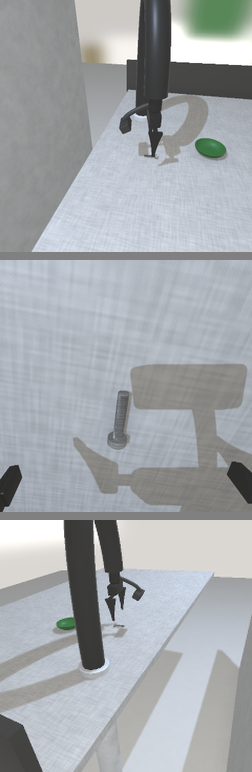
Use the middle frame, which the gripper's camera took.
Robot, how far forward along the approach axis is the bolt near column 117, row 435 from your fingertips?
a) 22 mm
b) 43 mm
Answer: b
